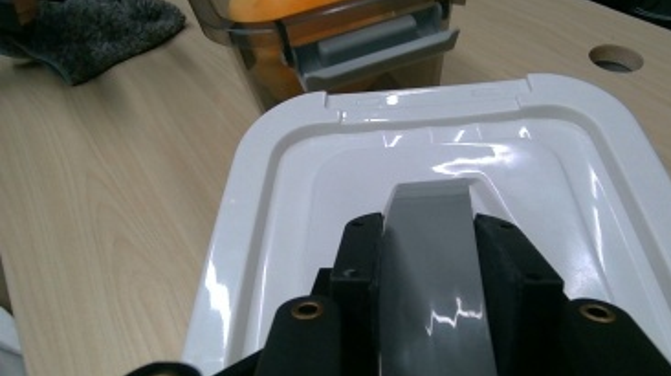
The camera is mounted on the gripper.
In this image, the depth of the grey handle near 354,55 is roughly 219 mm.
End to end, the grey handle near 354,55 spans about 87 mm.
